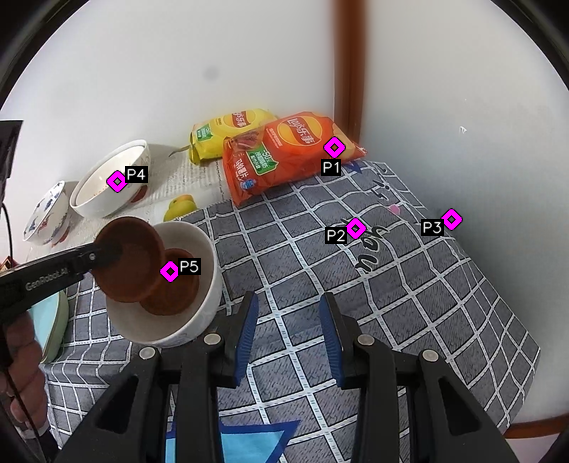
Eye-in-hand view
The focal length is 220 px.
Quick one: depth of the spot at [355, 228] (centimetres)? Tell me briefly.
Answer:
In this image, the depth of the spot at [355, 228] is roughly 24.2 centimeters.
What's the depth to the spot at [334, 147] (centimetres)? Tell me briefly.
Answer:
From the lens, the spot at [334, 147] is about 28.1 centimeters away.
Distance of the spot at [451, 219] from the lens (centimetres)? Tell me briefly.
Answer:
Relative to the camera, the spot at [451, 219] sits at a depth of 31.6 centimeters.
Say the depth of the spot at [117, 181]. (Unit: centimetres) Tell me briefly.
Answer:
The range from the camera to the spot at [117, 181] is 25.4 centimeters.
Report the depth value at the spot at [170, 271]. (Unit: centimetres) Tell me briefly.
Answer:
The estimated depth of the spot at [170, 271] from the camera is 19.1 centimeters.
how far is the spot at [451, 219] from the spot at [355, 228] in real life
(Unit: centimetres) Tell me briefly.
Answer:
The real-world distance between the spot at [355, 228] and the spot at [451, 219] is approximately 23.1 centimeters.
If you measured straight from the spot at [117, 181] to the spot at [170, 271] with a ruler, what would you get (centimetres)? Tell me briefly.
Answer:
Taking depth into account, the spot at [117, 181] and the spot at [170, 271] are 20.4 centimeters apart.
